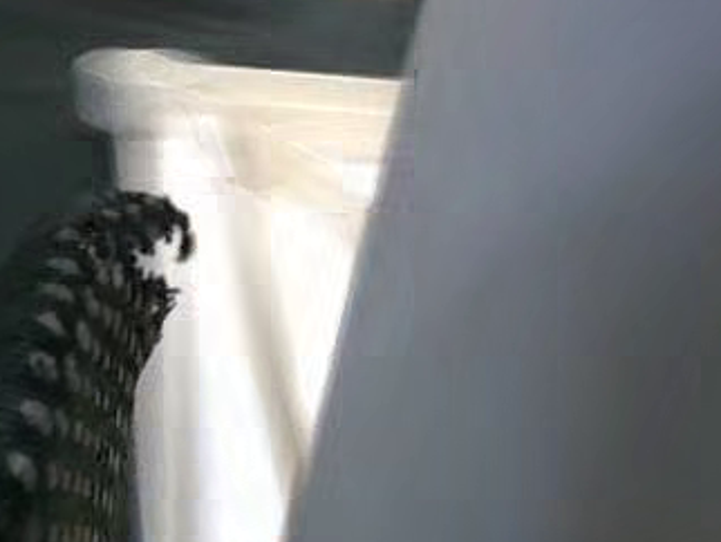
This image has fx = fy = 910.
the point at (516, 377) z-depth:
59 mm.
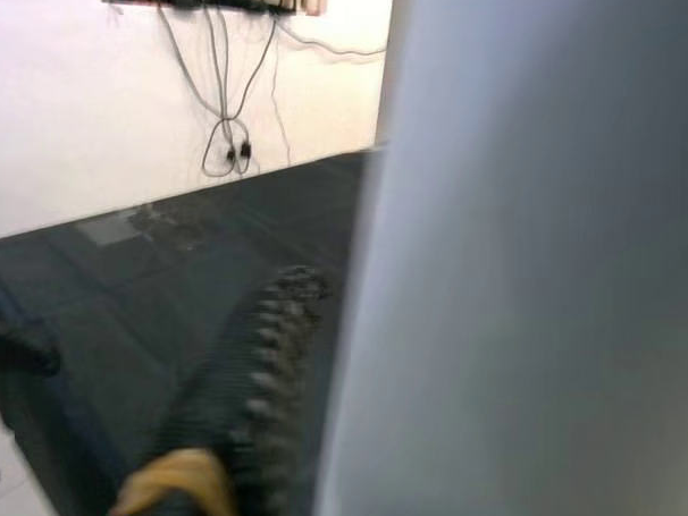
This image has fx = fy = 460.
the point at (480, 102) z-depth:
42 mm.
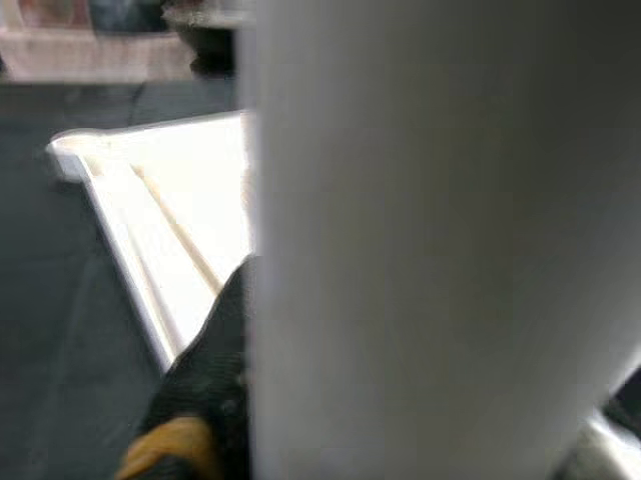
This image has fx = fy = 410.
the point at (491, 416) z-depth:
63 mm.
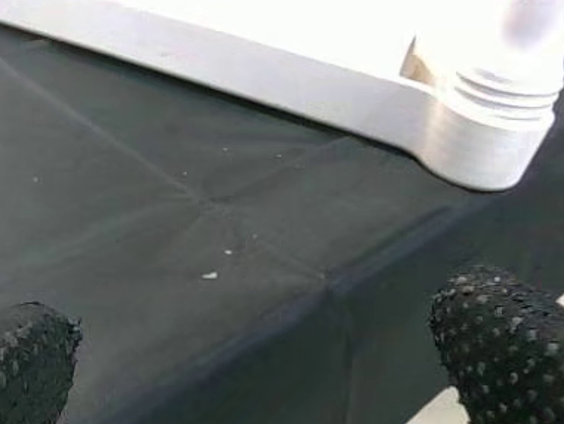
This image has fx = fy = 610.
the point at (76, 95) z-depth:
317 mm.
